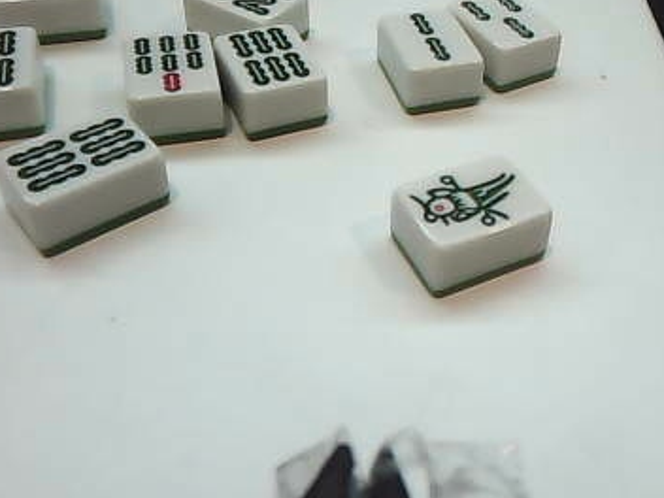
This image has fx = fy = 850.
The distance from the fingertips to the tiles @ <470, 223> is 6.7 inches.
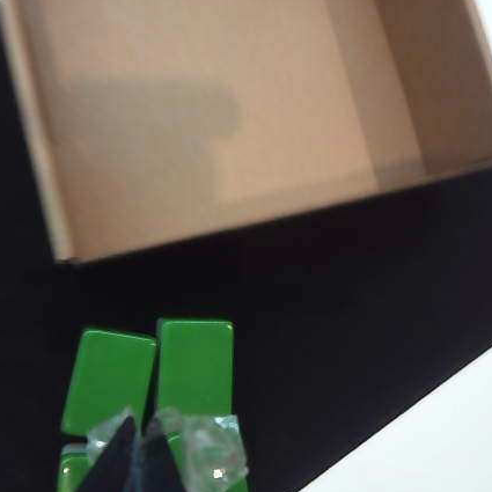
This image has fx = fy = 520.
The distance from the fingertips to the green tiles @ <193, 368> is 5.4 inches.
